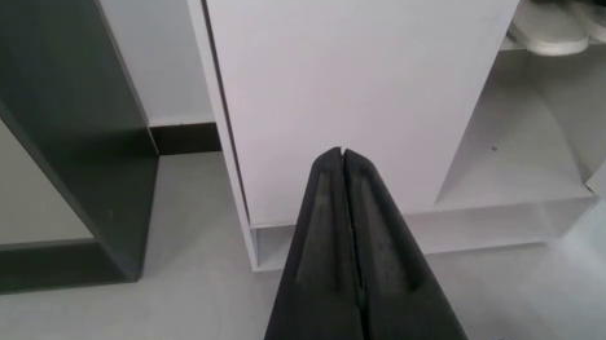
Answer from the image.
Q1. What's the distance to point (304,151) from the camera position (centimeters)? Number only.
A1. 41.5

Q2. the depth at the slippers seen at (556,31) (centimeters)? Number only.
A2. 40.0

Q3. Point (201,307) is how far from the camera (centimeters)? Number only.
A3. 56.7

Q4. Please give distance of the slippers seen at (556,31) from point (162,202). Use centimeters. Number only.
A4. 57.0

